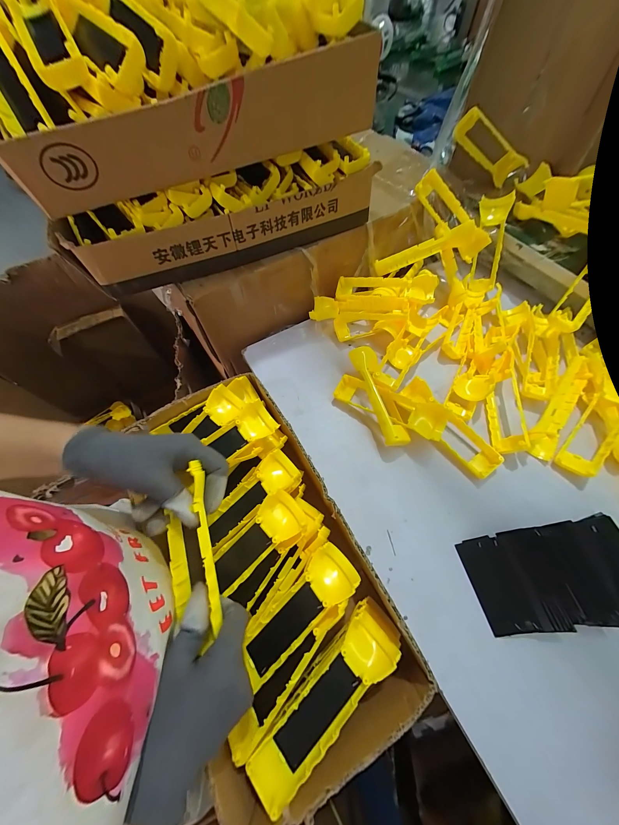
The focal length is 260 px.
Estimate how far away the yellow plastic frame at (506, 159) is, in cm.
48.5
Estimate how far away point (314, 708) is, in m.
0.247
